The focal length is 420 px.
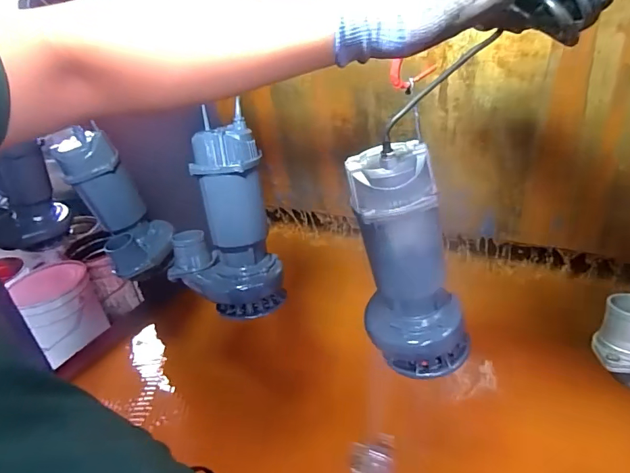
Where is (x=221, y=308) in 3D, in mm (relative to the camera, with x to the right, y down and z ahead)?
(-200, 154, 899)

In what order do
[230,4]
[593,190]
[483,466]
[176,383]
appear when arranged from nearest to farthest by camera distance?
[230,4], [483,466], [593,190], [176,383]

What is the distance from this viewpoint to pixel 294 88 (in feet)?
4.988

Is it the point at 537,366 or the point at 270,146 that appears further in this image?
the point at 270,146

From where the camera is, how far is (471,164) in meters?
1.356

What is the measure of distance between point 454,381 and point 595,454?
14.90 inches

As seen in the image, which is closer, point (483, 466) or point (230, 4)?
point (230, 4)

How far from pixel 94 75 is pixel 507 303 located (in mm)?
1508

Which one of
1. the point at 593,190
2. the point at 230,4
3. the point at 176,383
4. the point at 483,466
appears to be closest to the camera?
the point at 230,4

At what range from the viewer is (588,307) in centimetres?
138.8

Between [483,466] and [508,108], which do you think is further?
[508,108]

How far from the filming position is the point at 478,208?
1.403 metres

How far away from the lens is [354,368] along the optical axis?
1.332 metres

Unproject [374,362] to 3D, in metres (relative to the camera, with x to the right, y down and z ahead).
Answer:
(0.190, 0.404, 1.350)

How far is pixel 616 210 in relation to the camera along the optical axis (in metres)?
1.211

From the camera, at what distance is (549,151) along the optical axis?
1239 millimetres

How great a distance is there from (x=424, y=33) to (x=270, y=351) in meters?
1.301

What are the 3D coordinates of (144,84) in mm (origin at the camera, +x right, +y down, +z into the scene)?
(-150, -134, 369)

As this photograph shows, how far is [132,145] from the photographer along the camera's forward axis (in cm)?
139.7

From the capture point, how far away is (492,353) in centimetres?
135.1

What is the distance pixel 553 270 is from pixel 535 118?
0.669 m

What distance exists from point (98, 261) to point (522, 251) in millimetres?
1669

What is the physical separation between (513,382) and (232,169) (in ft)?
3.403
